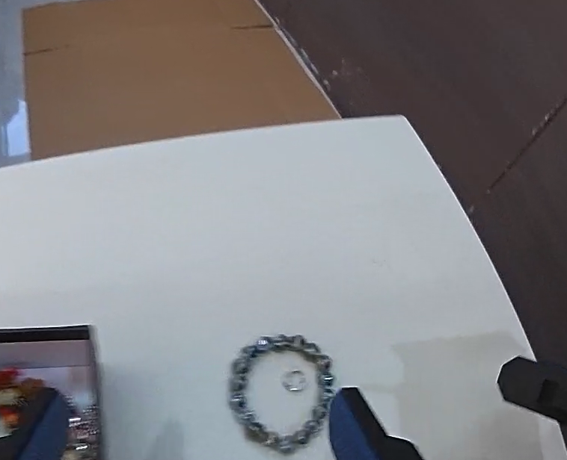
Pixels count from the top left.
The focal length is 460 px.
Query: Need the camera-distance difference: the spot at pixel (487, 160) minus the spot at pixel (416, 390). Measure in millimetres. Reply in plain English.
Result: The depth of the spot at pixel (487, 160) exceeds that of the spot at pixel (416, 390) by 450 millimeters.
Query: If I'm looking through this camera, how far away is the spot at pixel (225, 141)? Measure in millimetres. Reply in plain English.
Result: Looking through the camera, the spot at pixel (225, 141) is about 332 millimeters away.
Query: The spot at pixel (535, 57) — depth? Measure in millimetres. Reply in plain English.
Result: The depth of the spot at pixel (535, 57) is 581 millimeters.
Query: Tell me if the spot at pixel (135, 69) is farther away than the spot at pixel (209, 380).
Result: Yes
